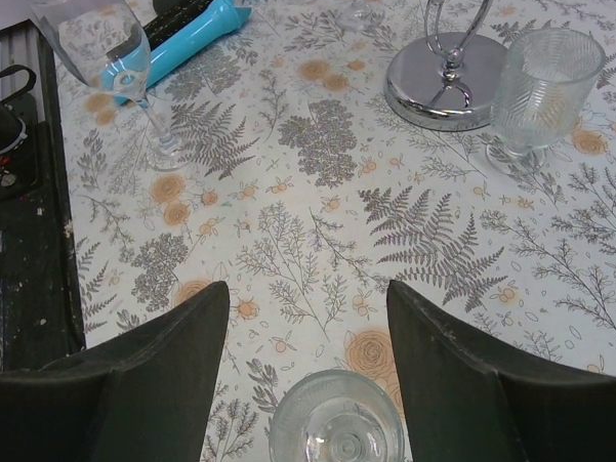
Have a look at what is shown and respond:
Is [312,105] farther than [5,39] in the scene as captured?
No

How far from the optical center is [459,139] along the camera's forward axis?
422mm

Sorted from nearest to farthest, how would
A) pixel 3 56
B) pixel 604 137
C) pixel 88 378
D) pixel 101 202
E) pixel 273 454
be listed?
pixel 88 378 → pixel 273 454 → pixel 604 137 → pixel 101 202 → pixel 3 56

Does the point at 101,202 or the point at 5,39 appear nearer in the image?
the point at 101,202

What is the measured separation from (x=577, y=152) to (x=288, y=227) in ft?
0.962

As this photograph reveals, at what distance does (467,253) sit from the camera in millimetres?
354

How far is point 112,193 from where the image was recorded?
1.529ft

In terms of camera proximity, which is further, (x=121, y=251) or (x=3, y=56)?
(x=3, y=56)

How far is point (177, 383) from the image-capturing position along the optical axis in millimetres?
94

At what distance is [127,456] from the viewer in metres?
0.070

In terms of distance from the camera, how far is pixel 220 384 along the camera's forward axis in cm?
33.1

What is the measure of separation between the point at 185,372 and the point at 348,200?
0.321 meters

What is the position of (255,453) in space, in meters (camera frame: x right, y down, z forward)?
(-0.040, 0.168, 0.300)

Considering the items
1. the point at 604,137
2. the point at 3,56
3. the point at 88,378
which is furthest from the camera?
the point at 3,56

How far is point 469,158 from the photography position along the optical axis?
1.336 feet

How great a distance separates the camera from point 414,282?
0.349 meters

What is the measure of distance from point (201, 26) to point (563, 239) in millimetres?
512

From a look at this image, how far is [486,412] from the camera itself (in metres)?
0.065

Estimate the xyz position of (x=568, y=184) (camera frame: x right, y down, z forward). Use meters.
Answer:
(0.244, -0.043, 0.373)

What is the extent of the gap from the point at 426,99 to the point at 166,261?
32.1 cm

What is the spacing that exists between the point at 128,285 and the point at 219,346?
11.76 inches

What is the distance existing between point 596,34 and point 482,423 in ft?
1.868

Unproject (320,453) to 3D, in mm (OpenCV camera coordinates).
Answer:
(7, 123, 218)
